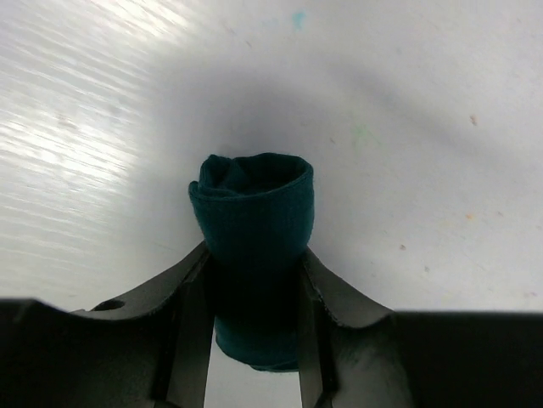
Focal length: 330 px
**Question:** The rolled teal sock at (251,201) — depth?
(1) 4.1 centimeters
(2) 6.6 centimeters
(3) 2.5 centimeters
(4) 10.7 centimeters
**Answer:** (4)

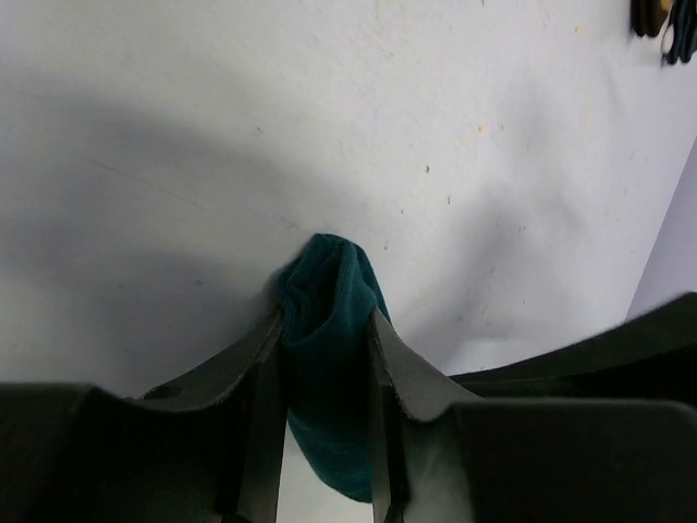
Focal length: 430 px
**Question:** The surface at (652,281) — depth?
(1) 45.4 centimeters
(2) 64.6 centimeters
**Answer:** (2)

